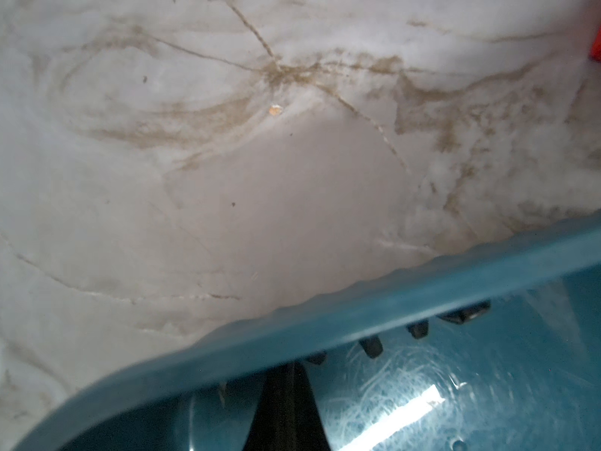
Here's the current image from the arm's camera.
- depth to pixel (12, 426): 9.8 centimeters
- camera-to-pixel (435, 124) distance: 10.6 centimeters
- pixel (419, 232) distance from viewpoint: 10.4 centimeters
